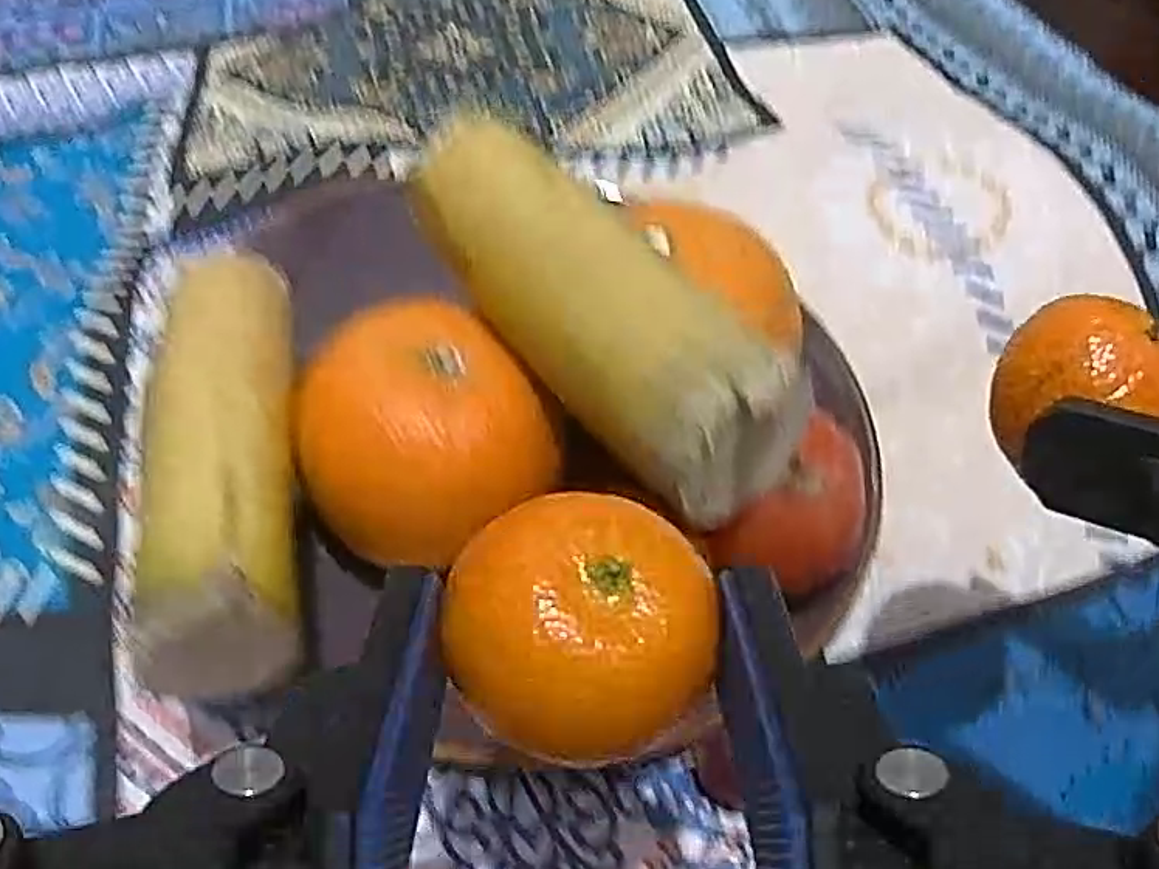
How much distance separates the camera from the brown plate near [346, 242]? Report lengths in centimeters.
About 28.2 cm.
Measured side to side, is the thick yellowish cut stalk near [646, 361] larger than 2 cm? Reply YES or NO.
YES.
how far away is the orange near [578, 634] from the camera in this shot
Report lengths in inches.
Roughly 4.1 in.
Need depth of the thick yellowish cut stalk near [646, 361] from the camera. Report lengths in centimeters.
The thick yellowish cut stalk near [646, 361] sits about 18.6 cm away.
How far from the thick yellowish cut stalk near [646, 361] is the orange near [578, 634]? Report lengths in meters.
0.088 m
